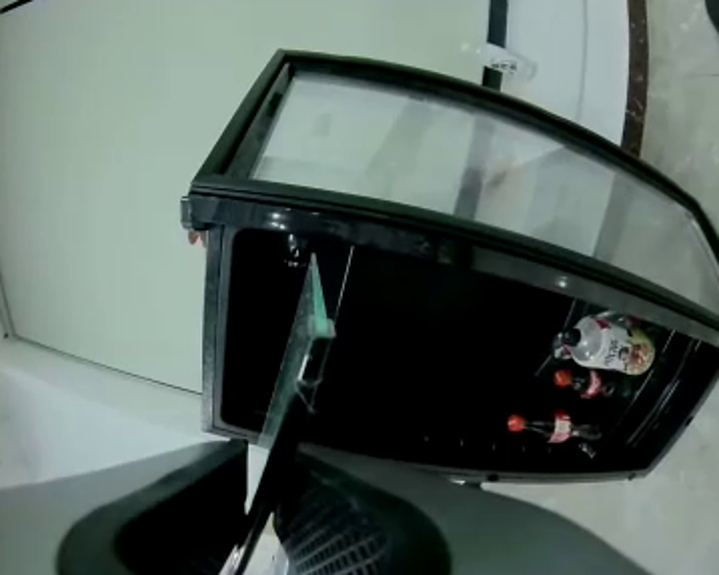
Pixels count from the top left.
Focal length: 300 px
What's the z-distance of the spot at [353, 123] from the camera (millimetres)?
406 mm
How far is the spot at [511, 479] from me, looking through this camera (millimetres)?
501 mm
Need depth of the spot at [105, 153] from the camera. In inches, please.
31.0 in
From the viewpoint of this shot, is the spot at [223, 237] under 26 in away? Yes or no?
yes
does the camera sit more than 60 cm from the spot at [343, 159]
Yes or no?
no
